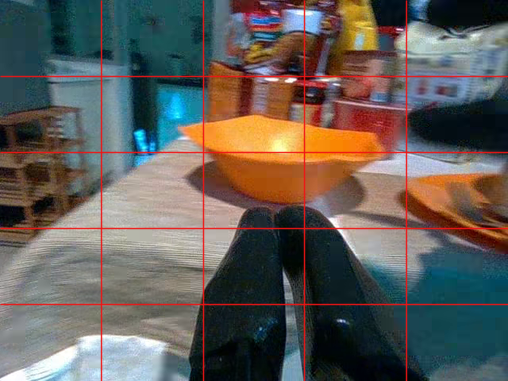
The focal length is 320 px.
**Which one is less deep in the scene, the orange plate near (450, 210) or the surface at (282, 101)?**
The orange plate near (450, 210)

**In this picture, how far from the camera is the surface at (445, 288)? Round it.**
24 centimeters

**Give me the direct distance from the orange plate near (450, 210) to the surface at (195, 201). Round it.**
24 centimeters

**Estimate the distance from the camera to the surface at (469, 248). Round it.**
26 centimeters

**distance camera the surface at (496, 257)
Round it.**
25 centimeters

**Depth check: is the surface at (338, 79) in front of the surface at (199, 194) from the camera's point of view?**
No

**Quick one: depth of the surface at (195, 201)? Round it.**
31 centimeters

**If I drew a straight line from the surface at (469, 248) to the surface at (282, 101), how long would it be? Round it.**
42 centimeters

